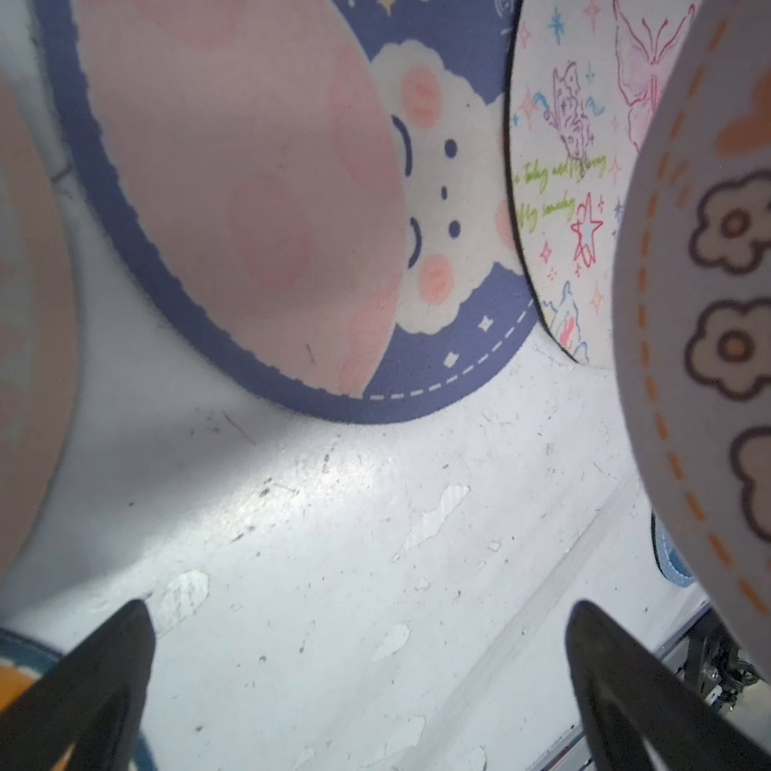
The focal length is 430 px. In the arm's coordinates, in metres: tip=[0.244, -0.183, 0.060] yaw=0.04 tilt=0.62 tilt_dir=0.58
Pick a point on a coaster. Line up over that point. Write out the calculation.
Coaster: pixel (288, 142)
Going straight down, the gripper lands at: (295, 537)
Gap right in the image ≈ -0.001 m
Gap up in the image ≈ 0.103 m
Image right, in the arm's axes = (cos(yaw), sin(yaw)) = (cos(0.04), sin(0.04)) = (0.999, 0.040)
Image up, in the arm's axes = (-sin(yaw), cos(yaw)) = (-0.040, 0.999)
Move = gap right × image right + gap up × image up = -0.001 × (0.999, 0.040) + 0.103 × (-0.040, 0.999) = (-0.005, 0.103) m
Goal = tip + move = (0.244, -0.183) + (-0.005, 0.103) = (0.239, -0.080) m
Length of the move = √((-0.005)² + 0.103²) = 0.103 m
Lined up already (within 0.02 m)? 0.103 ≥ 0.02, so no
